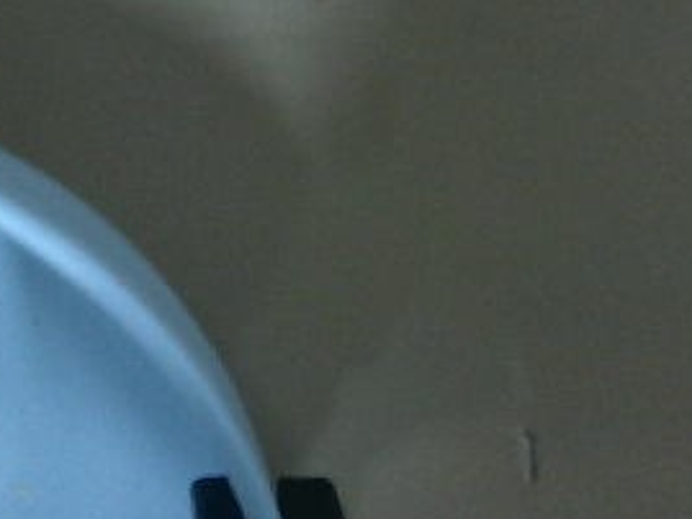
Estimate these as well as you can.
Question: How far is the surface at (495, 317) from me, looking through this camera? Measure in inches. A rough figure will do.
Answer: Roughly 7 in.

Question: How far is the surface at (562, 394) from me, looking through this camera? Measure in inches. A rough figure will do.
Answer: Roughly 8 in.

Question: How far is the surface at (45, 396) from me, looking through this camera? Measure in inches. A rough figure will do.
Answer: Roughly 7 in.

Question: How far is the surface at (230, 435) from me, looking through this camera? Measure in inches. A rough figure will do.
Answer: Roughly 6 in.

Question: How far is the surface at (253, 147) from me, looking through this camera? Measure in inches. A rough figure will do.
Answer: Roughly 7 in.

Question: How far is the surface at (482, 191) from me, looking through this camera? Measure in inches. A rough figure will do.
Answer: Roughly 7 in.

